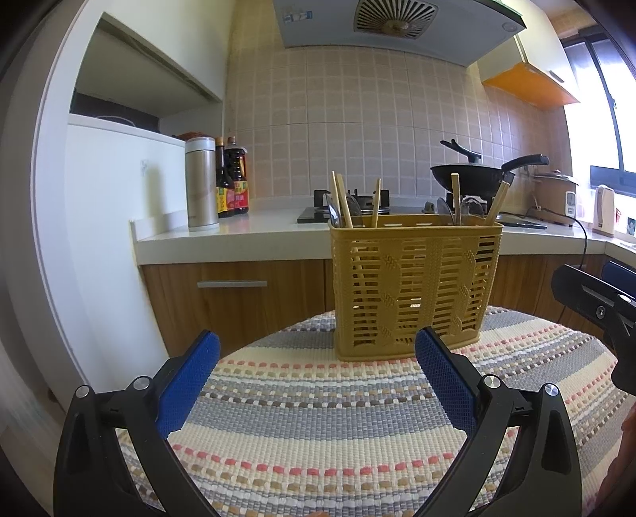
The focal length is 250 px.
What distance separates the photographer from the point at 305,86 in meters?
0.820

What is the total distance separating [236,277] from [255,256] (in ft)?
0.201

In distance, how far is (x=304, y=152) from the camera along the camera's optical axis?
0.908 m

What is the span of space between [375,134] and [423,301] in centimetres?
87.8

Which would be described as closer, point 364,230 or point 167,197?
point 364,230

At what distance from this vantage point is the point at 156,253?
0.412 meters

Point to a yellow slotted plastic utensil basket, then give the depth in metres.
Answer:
(413, 286), 0.217 metres

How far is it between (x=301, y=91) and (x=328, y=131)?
220mm

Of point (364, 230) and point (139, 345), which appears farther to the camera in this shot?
point (139, 345)

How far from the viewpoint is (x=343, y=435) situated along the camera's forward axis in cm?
16.0

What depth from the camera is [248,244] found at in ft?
1.329

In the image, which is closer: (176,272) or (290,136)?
(176,272)

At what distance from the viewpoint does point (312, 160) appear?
3.005 ft

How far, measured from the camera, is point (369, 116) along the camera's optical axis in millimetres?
858

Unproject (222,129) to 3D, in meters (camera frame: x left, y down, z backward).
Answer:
(0.397, -0.557, -0.850)

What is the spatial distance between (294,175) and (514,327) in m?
0.894

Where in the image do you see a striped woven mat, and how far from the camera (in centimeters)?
[318, 417], 18.0 centimeters

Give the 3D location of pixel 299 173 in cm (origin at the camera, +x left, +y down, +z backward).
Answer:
(7.3, -36.0, -93.3)

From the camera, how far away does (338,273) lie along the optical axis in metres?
0.222
